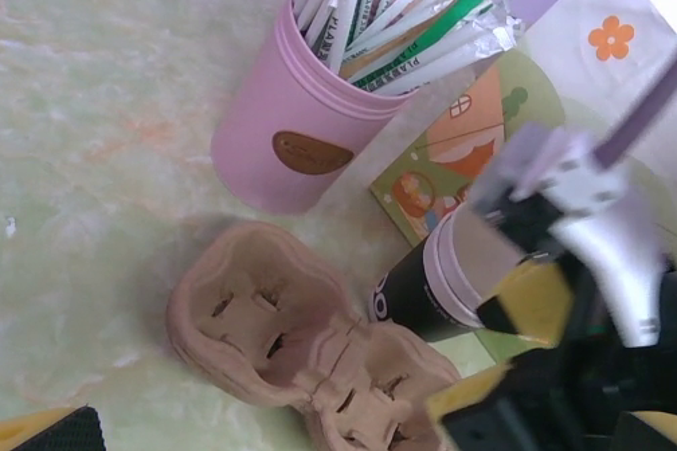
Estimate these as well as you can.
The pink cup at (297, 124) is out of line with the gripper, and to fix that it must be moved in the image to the right.
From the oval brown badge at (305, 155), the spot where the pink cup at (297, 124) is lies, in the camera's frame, 4 mm left, 17 mm up and 21 mm back.
